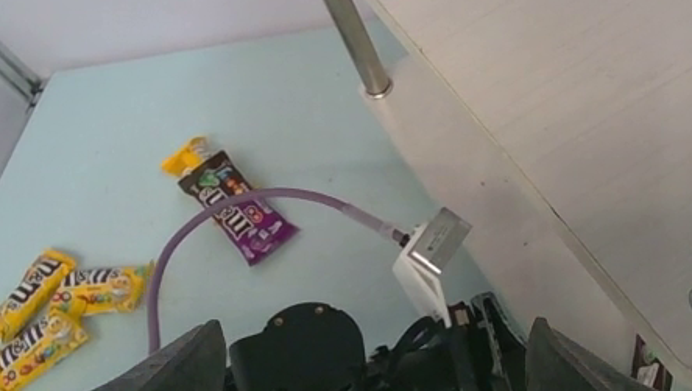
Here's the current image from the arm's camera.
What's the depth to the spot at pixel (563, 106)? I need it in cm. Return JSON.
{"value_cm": 24.9}
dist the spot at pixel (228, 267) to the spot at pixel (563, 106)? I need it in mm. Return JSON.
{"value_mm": 532}
